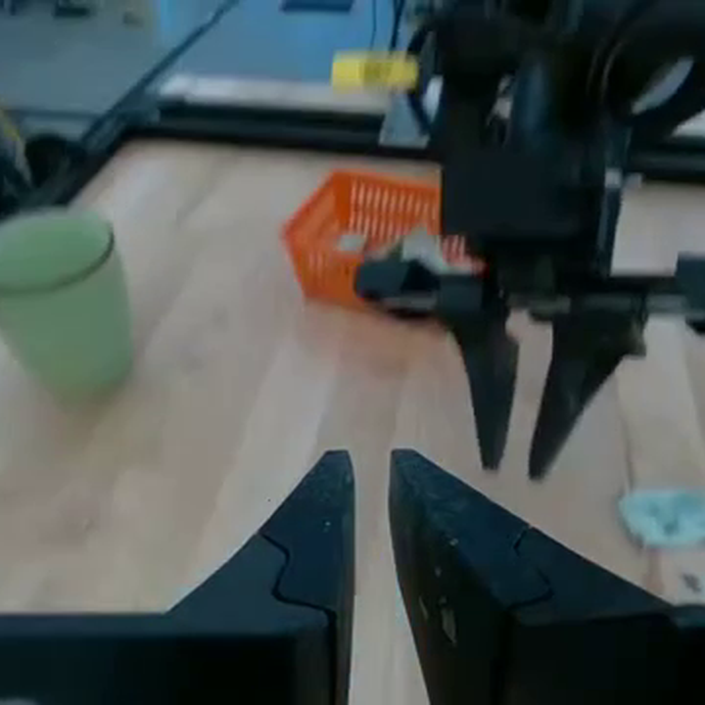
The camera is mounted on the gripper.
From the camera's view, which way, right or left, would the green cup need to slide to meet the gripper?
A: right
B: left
A
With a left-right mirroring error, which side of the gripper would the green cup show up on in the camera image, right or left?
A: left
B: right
B
